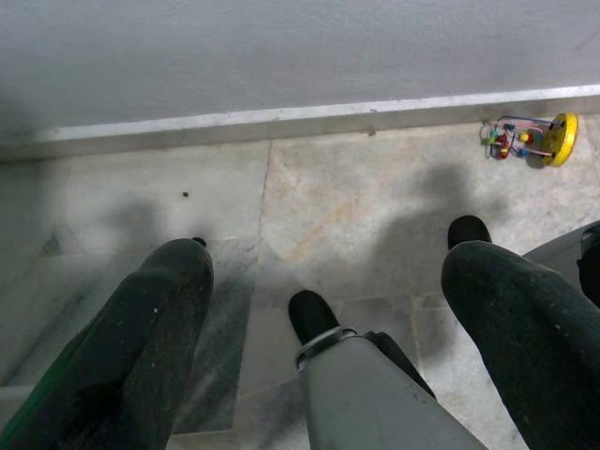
- Find the distance between the spot at pixel [212, 201] and the spot at pixel [290, 68].
A. 0.438 metres
B. 0.206 metres
C. 0.300 metres
- C.
- Could you tell me how far apart the spot at pixel [567, 399] and the spot at pixel [97, 189] really are?
A. 1.322 metres
B. 0.756 metres
C. 2.312 metres
- B.
- Camera-wise, the spot at pixel [103, 110] or the spot at pixel [97, 189], which is closer?
A. the spot at pixel [103, 110]
B. the spot at pixel [97, 189]
- A.
- Between the spot at pixel [82, 267] and the spot at pixel [123, 43], how far is it?
A. 0.447 metres
B. 3.338 metres
C. 1.707 metres
D. 0.873 metres
- A.
- Which one is more in the foreground, the spot at pixel [290, 68] or the spot at pixel [212, 201]?
A. the spot at pixel [290, 68]
B. the spot at pixel [212, 201]
- A.
- depth from camera for the spot at pixel [123, 43]
A. 0.112 metres
B. 0.383 metres
C. 0.061 metres
D. 0.207 metres
- B.
- Quick one: depth of the spot at pixel [82, 267]?
A. 0.677 metres
B. 2.390 metres
C. 0.360 metres
D. 1.272 metres
- A.
- Is the spot at pixel [567, 399] at less than 0.1 metres from the camera?
A. No
B. Yes
- B.
